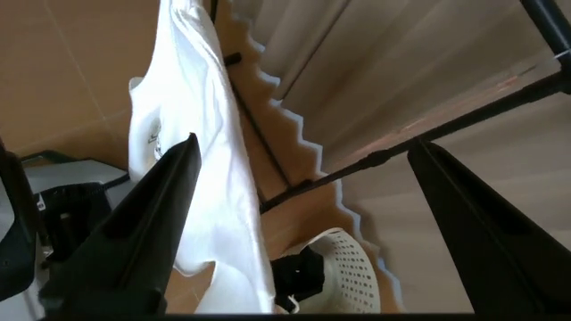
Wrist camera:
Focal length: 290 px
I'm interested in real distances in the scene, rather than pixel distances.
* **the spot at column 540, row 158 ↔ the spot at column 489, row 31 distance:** 28.2 centimetres
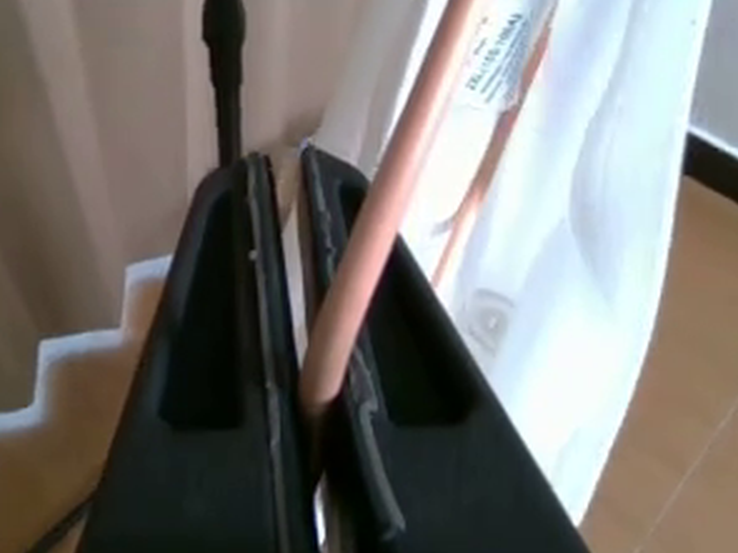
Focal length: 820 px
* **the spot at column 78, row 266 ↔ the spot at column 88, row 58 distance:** 35.5 centimetres
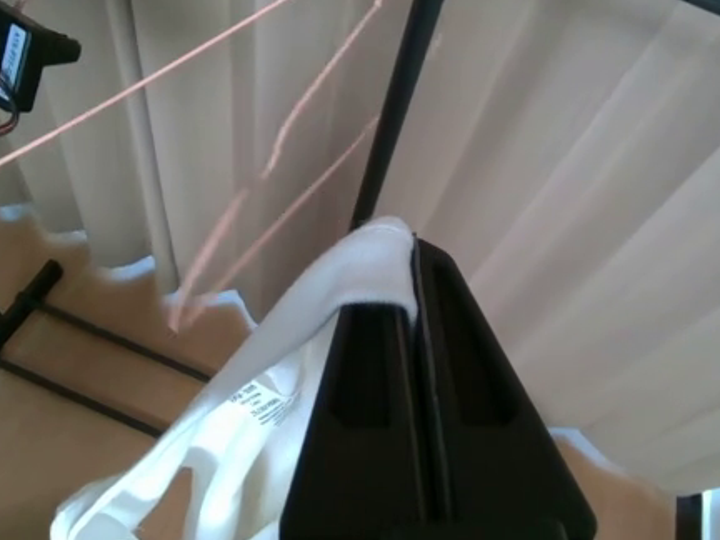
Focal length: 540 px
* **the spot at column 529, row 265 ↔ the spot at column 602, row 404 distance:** 43.6 centimetres
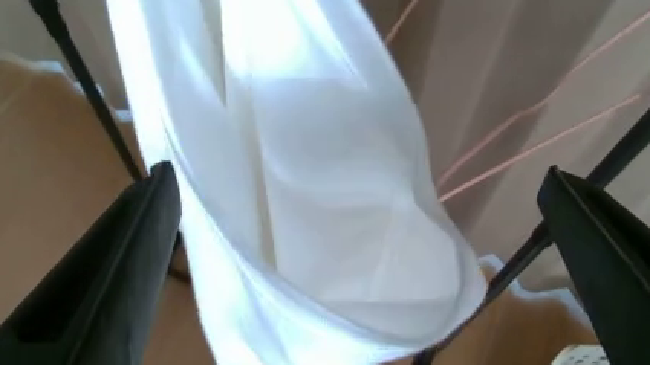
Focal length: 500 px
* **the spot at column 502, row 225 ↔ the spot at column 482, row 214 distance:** 5.4 centimetres
